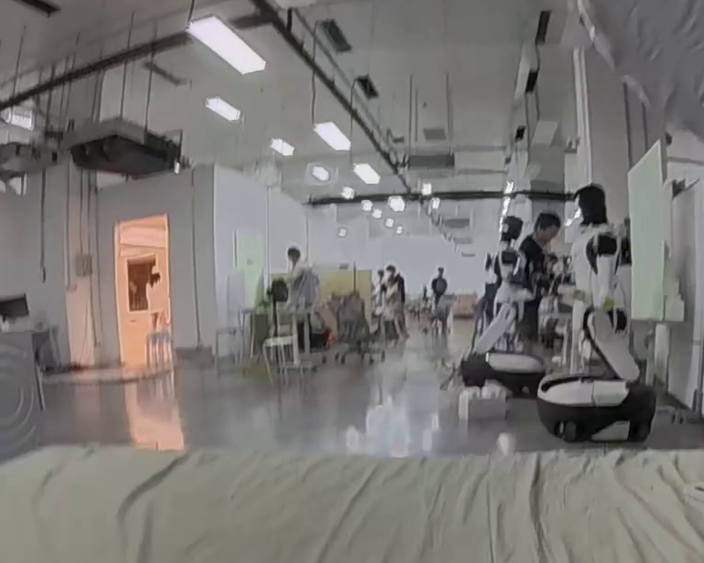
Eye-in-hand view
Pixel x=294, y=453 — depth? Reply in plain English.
Depth: 1.23 m.
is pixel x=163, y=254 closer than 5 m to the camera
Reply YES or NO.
NO.
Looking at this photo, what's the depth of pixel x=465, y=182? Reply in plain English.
Close to 8.20 m.
